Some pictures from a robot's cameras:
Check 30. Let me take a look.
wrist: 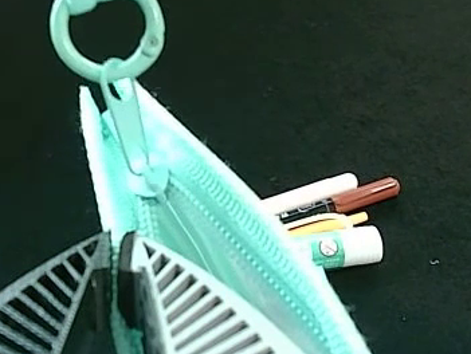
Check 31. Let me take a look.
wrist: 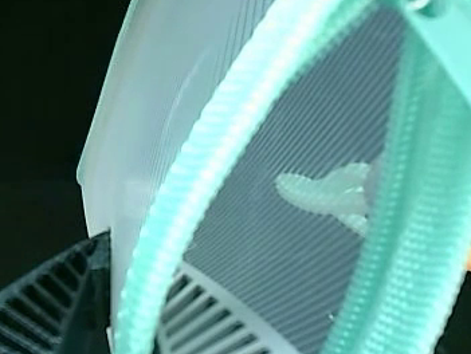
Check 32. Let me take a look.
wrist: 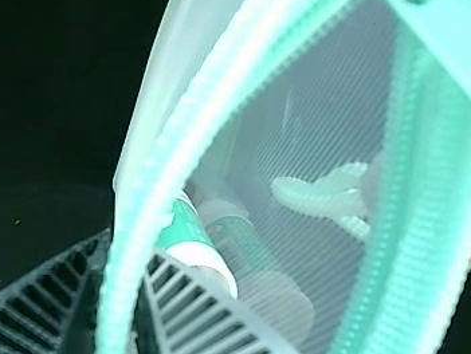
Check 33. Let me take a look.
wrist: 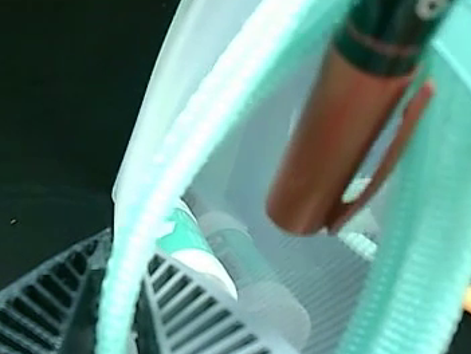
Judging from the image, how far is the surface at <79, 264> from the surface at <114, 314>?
1.7 cm.
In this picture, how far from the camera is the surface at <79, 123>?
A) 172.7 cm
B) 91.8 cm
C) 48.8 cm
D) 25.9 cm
D
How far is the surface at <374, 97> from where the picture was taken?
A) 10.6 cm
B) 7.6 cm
A
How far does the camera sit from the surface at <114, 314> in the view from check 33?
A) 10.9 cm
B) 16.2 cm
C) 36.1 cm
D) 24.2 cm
A
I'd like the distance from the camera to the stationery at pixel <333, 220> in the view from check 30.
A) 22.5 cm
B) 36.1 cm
B
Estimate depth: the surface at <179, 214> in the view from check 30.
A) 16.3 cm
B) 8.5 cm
A
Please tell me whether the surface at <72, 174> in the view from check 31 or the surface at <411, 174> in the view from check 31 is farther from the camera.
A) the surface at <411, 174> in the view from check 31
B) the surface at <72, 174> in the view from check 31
B
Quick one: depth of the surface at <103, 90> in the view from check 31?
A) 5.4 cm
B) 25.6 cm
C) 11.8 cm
B
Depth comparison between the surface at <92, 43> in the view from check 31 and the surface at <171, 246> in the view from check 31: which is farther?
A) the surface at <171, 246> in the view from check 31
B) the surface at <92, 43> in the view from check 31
B
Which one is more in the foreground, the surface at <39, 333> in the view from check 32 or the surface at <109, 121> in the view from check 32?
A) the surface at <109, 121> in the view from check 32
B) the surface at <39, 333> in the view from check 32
B
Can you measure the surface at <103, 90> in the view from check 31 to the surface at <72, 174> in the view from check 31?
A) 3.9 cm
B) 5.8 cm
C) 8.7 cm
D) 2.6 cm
A
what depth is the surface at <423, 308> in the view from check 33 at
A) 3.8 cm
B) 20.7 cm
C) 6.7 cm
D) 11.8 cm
D
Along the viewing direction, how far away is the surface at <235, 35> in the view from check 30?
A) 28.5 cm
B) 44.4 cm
B
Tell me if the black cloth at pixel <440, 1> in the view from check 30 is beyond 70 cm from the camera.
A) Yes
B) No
B
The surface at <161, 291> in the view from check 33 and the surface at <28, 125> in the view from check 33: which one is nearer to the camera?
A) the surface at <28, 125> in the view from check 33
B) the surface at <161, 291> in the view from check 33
B
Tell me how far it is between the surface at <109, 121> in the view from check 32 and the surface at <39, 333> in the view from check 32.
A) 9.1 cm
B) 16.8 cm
B
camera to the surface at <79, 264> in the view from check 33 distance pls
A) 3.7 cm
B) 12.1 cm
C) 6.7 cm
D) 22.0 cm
B
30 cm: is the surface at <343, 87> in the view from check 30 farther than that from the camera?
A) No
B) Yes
B
